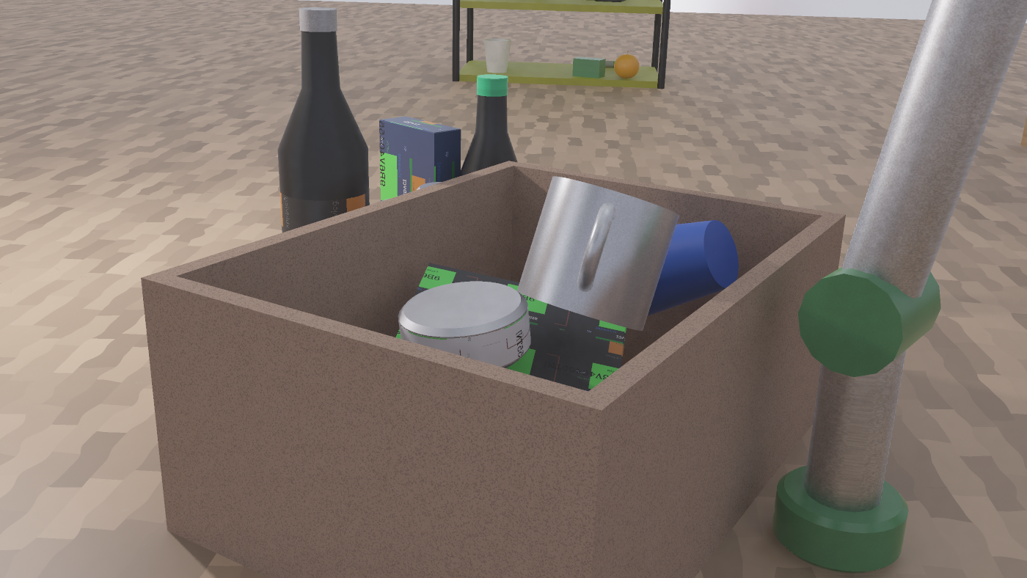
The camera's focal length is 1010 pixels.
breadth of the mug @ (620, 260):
0.09 meters
